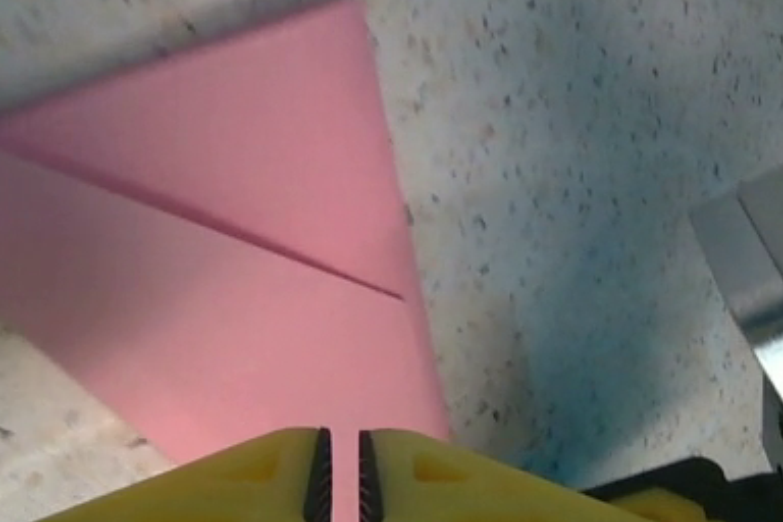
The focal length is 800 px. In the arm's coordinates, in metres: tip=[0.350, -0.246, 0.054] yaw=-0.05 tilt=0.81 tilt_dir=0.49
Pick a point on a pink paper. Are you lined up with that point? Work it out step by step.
Pink paper: pixel (186, 223)
Going straight down, the gripper lands at: (167, 375)
Offset right in the image ≈ 0.004 m
Offset up in the image ≈ 0.024 m
Image right, in the arm's axes = (cos(yaw), sin(yaw)) = (cos(-0.05), sin(-0.05)) = (0.999, -0.050)
Image up, in the arm's axes = (-sin(yaw), cos(yaw)) = (0.050, 0.999)
Move = offset right × image right + offset up × image up = 0.004 × (0.999, -0.050) + 0.024 × (0.050, 0.999) = (0.005, 0.024) m
Target = tip + move = (0.350, -0.246) + (0.005, 0.024) = (0.355, -0.222) m
Distance to move = √(0.005² + 0.024²) = 0.025 m
Lined up (within 0.02 m)? 0.025 ≥ 0.02, so no
